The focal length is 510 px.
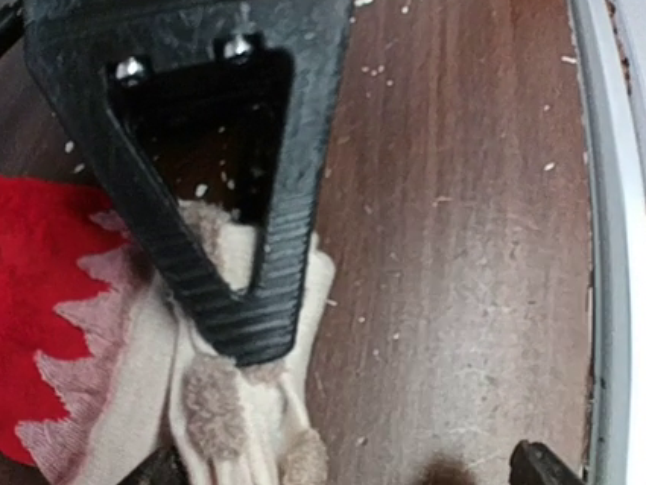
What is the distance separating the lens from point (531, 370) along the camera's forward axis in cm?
12.3

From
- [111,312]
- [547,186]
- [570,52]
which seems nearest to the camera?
[111,312]

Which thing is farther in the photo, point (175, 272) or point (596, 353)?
point (596, 353)

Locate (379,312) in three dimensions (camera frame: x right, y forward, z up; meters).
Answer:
(0.014, 0.129, -0.018)

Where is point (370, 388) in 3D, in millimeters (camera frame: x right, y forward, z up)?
(11, 120, -35)

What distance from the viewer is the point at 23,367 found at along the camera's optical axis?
113mm

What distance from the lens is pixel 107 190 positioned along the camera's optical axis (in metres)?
0.091

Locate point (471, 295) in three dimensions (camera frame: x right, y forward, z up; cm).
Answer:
(4.0, 13.2, -1.4)

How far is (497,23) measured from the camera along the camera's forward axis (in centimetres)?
18.2

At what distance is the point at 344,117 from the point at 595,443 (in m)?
0.120

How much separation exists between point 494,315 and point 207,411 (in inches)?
3.03

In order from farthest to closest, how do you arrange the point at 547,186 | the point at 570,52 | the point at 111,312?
1. the point at 570,52
2. the point at 547,186
3. the point at 111,312

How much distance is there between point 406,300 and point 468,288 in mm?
18

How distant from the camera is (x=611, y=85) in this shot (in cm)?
17.1

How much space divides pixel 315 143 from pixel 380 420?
6.6 cm

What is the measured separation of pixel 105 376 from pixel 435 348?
0.269ft

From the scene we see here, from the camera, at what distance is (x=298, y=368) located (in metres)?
0.113

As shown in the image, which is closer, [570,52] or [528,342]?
[528,342]

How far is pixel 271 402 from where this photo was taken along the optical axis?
0.104 m

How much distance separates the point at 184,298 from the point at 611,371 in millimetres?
113

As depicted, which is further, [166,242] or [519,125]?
[519,125]

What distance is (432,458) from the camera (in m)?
0.113

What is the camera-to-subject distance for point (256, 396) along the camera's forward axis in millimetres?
102
